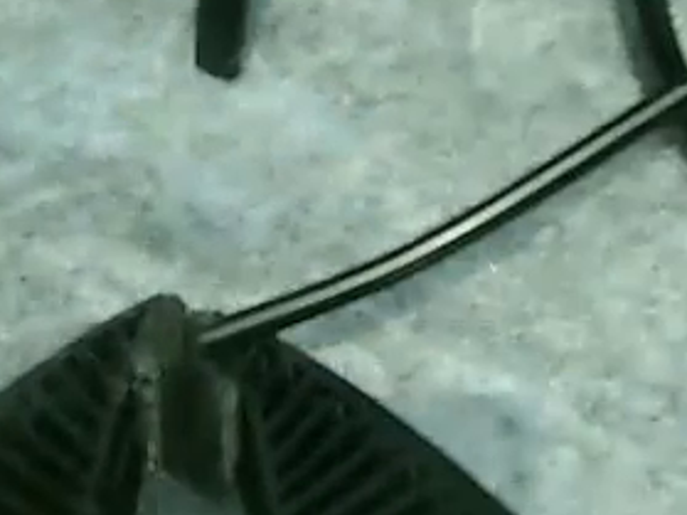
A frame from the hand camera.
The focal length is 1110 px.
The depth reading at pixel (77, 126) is 116 mm.
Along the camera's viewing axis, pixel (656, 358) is 127 mm out.
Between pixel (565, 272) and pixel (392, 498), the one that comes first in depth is pixel (392, 498).
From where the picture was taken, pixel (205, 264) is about 121 mm away.
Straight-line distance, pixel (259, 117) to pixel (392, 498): 42 mm.
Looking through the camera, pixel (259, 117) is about 117 mm away.
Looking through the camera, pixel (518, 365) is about 126 mm away.
